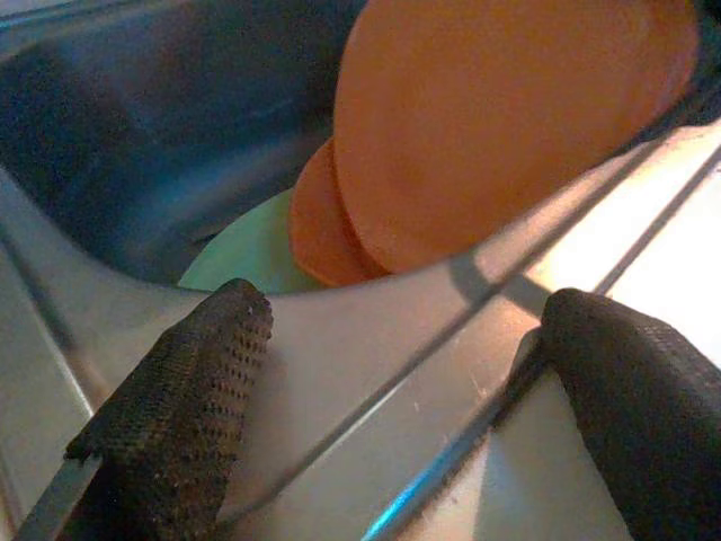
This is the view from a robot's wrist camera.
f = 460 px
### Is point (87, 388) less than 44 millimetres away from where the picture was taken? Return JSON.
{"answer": false}

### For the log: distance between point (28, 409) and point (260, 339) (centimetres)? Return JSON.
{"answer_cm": 5.8}

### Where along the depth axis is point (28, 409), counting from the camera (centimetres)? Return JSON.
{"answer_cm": 10.2}

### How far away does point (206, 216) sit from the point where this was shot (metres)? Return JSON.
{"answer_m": 0.405}

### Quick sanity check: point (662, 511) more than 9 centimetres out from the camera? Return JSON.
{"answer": false}

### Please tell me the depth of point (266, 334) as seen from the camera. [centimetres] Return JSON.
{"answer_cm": 9.6}

